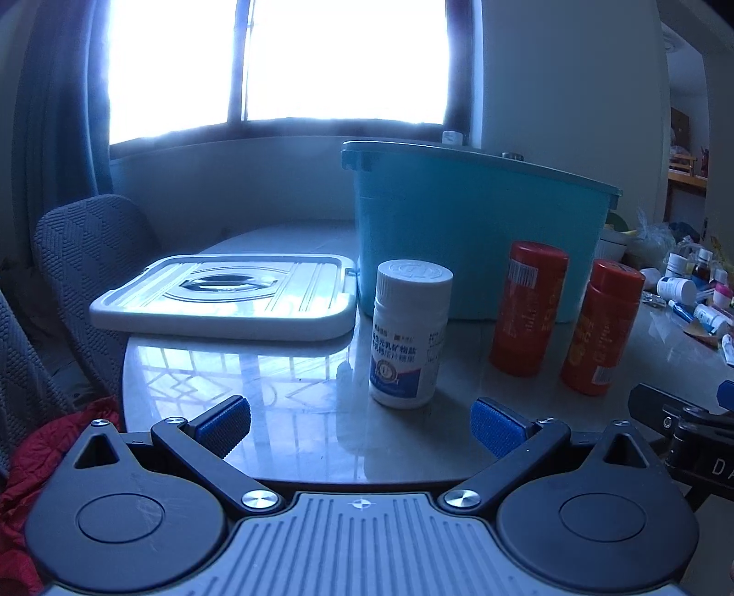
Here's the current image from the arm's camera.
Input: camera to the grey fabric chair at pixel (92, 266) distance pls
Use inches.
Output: Around 24.0 inches.
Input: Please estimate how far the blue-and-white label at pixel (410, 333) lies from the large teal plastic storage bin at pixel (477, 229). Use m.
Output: Around 0.157 meters.
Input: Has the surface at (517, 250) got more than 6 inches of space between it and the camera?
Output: Yep.
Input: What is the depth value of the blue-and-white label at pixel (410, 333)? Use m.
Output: Around 0.200 meters.
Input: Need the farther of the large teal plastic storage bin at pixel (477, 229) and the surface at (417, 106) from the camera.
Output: The surface at (417, 106).
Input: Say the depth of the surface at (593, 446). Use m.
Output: Around 0.077 meters.
